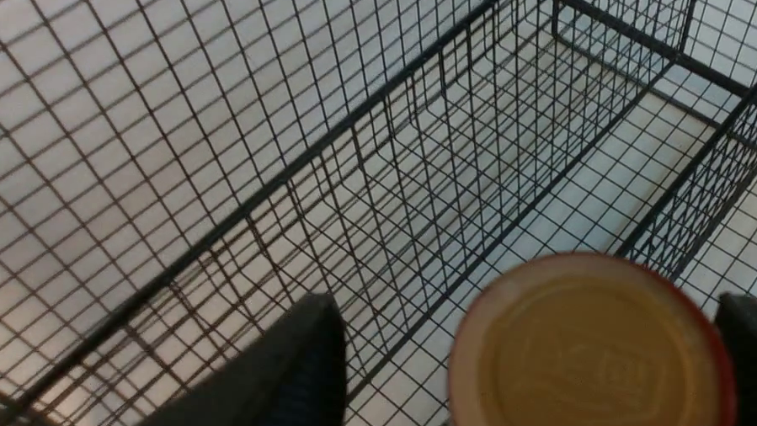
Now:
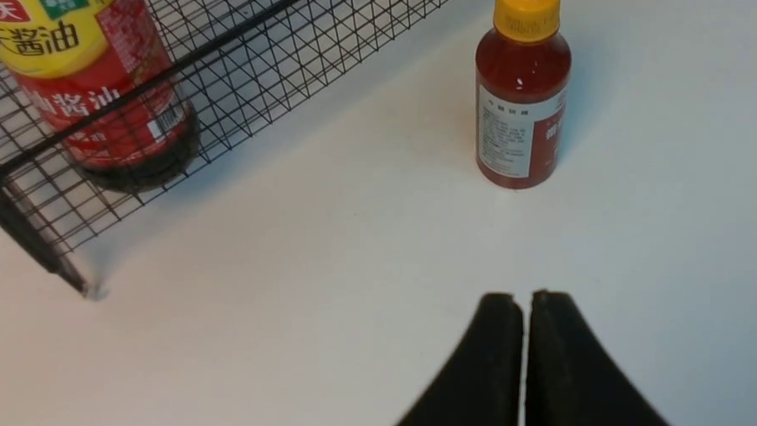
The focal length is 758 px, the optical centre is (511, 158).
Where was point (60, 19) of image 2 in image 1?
out of view
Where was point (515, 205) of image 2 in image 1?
out of view
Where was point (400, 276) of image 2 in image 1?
out of view
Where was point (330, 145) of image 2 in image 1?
out of view
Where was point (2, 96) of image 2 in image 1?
out of view
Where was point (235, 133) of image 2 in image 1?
out of view
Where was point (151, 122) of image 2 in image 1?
out of view
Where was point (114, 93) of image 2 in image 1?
out of view
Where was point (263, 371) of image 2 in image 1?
out of view
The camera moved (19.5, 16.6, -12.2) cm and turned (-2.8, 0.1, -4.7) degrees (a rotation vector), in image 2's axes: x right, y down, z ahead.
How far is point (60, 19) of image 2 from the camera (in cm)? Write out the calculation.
Match in image 1: out of view, so can't triangulate
Depth by eye: about 30.1 cm
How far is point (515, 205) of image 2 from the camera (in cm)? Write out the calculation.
Match in image 1: out of view, so can't triangulate
Depth by eye: about 46.9 cm
